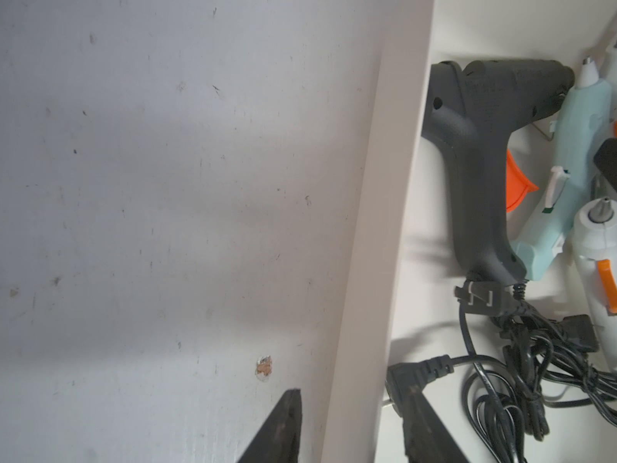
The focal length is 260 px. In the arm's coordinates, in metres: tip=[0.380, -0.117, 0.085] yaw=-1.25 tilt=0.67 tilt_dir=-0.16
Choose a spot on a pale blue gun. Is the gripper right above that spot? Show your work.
Pale blue gun: at (580, 132)
Going straight down, the gripper lands at: (290, 341)
Error right in the picture ≈ 0.190 m
Error up in the picture ≈ 0.128 m
Picture right, in the arm's axes = (cos(yaw), sin(yaw)) = (cos(-1.25), sin(-1.25)) = (0.315, -0.949)
Picture up, in the arm's axes = (-sin(yaw), cos(yaw)) = (0.949, 0.315)
Move = error right × picture right + error up × picture up = 0.190 × (0.315, -0.949) + 0.128 × (0.949, 0.315) = (0.181, -0.140) m
Target = tip + move = (0.380, -0.117) + (0.181, -0.140) = (0.561, -0.257) m
Length of the move = √(0.181² + (-0.140)²) = 0.229 m
Lined up (within 0.02 m)? 0.229 ≥ 0.02, so no
